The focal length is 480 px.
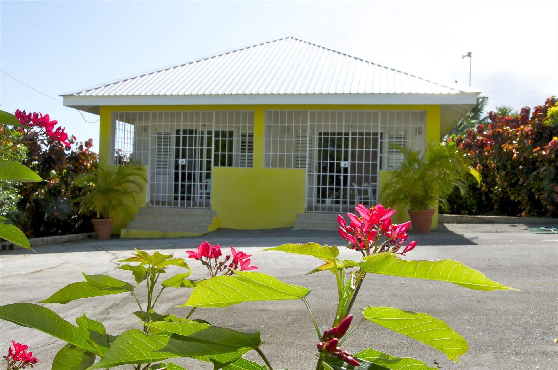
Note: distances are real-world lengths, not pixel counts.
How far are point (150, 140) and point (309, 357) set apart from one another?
31.1ft

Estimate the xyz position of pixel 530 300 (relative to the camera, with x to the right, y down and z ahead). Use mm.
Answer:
(2569, 1185, 4941)

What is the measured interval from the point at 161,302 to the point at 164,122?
981 cm

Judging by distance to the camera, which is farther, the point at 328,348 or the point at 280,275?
the point at 280,275

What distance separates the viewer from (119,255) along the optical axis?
8008 mm

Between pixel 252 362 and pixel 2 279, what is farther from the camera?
pixel 2 279

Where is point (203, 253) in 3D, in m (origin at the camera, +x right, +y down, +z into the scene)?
(-0.23, 0.21, 1.49)

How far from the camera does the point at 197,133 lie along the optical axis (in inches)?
557

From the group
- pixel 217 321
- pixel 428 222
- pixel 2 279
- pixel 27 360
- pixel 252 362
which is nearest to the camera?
pixel 252 362

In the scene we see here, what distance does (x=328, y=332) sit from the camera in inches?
31.8

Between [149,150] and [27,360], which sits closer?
[27,360]

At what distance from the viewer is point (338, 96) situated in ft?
36.8

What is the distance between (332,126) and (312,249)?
12.7 m

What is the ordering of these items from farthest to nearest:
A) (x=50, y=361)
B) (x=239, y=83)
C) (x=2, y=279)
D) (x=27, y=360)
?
(x=239, y=83) → (x=2, y=279) → (x=50, y=361) → (x=27, y=360)

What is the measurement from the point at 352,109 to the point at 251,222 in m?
3.73

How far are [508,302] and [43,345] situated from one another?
427 cm

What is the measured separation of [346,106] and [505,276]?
6.55 meters

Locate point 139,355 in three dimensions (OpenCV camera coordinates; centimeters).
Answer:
(-22, 27, 77)

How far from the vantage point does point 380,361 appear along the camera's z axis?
2.96ft

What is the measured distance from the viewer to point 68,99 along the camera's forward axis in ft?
41.0

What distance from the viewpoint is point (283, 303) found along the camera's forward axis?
4.86 meters

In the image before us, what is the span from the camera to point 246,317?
4445mm

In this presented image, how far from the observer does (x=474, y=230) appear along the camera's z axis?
37.3 ft
